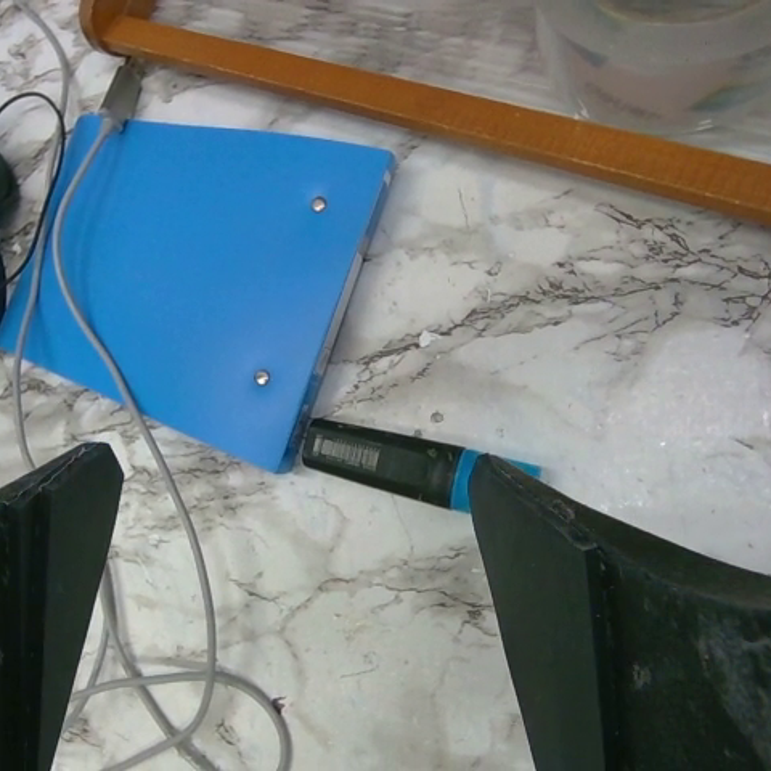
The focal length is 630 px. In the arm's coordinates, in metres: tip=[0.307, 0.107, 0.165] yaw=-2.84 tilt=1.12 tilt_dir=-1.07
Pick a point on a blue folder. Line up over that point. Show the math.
Blue folder: pixel (209, 273)
Where the gripper would land: (422, 493)
Gap right in the image ~ -0.103 m
Gap up in the image ~ 0.116 m
Image right, in the arm's axes = (cos(yaw), sin(yaw)) = (cos(-2.84), sin(-2.84)) = (-0.955, -0.297)
Image up, in the arm's axes = (-sin(yaw), cos(yaw)) = (0.297, -0.955)
Move = gap right * image right + gap up * image up = -0.103 * (-0.955, -0.297) + 0.116 * (0.297, -0.955) = (0.133, -0.080) m
Goal = tip + move = (0.307, 0.107) + (0.133, -0.080) = (0.440, 0.027) m
Distance to move = sqrt(0.133**2 + (-0.080)**2) = 0.155 m
Lined up before moving (within 0.02 m)? 0.155 >= 0.02, so no
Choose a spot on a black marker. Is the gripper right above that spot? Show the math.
Black marker: pixel (391, 456)
Where the gripper would land: (422, 493)
Gap right in the image ~ -0.013 m
Gap up in the image ~ 0.017 m
Image right, in the arm's axes = (cos(yaw), sin(yaw)) = (cos(-2.84), sin(-2.84)) = (-0.955, -0.297)
Image up, in the arm's axes = (-sin(yaw), cos(yaw)) = (0.297, -0.955)
Move = gap right * image right + gap up * image up = -0.013 * (-0.955, -0.297) + 0.017 * (0.297, -0.955) = (0.017, -0.012) m
Goal = tip + move = (0.307, 0.107) + (0.017, -0.012) = (0.324, 0.095) m
Distance to move = sqrt(0.017**2 + (-0.012)**2) = 0.021 m
Lined up (within 0.02 m)? 0.021 >= 0.02, so no
